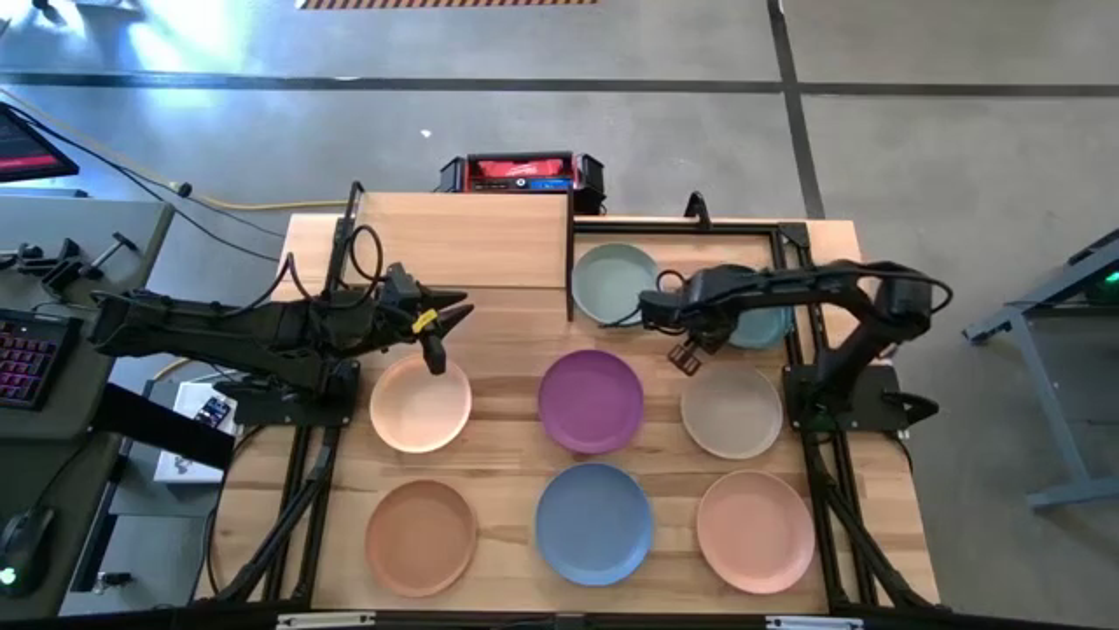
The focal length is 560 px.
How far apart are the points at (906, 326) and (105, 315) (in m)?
1.038
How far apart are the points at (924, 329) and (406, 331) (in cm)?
67.2
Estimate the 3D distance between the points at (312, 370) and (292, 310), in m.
0.202
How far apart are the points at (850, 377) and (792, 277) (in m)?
0.257
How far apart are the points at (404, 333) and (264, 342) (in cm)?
17.6
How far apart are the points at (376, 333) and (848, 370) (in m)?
0.708
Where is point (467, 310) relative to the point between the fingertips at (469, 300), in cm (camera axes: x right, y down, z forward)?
-0.1, 1.6, -1.3
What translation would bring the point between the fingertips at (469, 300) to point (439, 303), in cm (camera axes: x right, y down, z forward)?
-4.4, 0.5, -0.7
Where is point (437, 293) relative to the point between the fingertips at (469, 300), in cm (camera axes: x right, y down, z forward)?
-4.4, -1.0, -1.9
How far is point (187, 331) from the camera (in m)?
0.731
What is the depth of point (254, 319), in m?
0.733
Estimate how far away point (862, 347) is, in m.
0.789
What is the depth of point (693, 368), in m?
0.962
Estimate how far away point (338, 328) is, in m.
0.675
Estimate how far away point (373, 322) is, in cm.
76.5
